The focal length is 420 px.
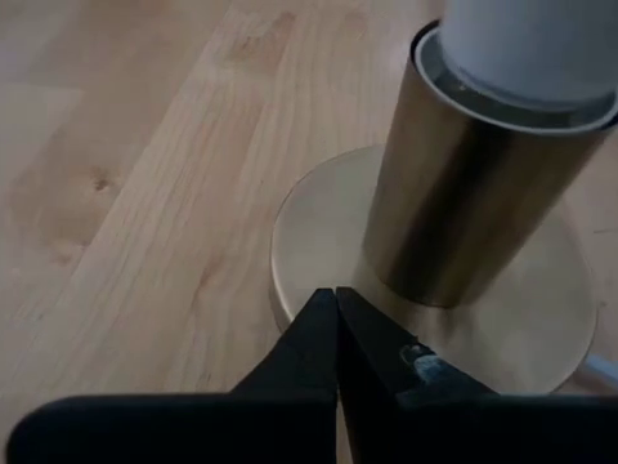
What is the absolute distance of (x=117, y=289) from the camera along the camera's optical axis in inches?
5.35

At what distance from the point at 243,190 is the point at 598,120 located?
11.8 centimetres

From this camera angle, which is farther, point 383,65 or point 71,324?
point 383,65

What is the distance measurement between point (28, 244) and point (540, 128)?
15.9 centimetres

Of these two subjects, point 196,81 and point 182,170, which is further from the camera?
point 196,81

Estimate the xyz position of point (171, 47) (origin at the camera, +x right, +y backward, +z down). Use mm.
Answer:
(-74, -222, -99)

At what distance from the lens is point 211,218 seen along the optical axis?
0.507ft

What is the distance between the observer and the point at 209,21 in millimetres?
239

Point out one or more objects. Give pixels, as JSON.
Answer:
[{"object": "socket", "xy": [486, 193]}]

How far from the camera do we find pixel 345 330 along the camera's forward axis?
0.083m

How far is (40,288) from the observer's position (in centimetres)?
13.5

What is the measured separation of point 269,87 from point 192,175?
66mm

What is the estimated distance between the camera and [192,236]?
0.149 metres

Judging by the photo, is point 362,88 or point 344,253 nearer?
point 344,253

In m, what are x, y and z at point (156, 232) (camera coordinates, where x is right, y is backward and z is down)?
(-0.056, -0.150, 0.000)

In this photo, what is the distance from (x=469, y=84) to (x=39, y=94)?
203 millimetres

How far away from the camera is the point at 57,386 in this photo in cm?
11.7

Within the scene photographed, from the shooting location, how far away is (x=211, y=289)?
13.7 centimetres
